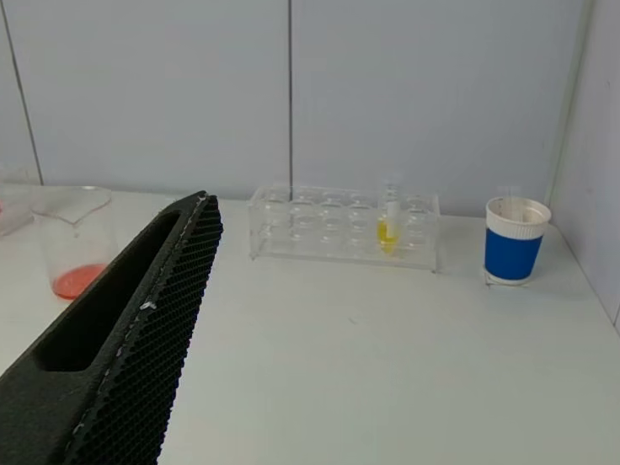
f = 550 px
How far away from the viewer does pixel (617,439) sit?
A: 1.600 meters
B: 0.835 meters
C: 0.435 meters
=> C
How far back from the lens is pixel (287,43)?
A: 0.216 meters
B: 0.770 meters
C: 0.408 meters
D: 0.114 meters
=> B
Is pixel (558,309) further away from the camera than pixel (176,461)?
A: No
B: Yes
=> B
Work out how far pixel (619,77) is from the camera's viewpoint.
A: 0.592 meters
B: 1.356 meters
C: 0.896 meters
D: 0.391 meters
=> A
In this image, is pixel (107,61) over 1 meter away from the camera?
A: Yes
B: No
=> B
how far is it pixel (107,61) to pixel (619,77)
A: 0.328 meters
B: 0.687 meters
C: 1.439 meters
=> B
